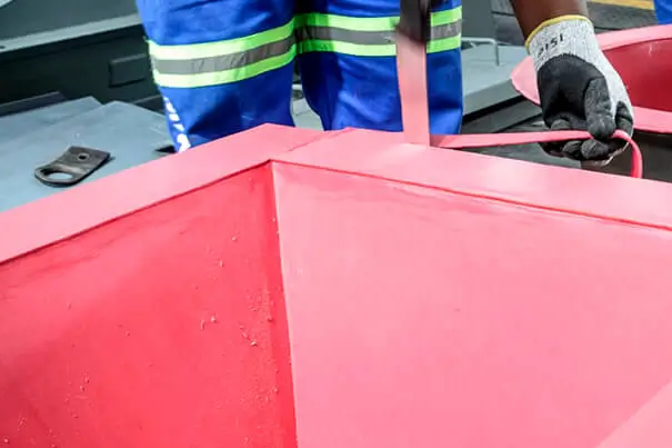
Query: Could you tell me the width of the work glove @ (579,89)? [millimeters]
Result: ~97 millimeters
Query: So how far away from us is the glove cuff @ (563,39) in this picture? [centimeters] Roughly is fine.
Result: ~159 centimeters
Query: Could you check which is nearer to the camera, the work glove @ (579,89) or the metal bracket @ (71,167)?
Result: the work glove
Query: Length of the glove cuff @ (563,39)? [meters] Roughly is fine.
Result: ~0.08 meters
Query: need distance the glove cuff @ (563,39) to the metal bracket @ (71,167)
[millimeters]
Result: ~1093 millimeters
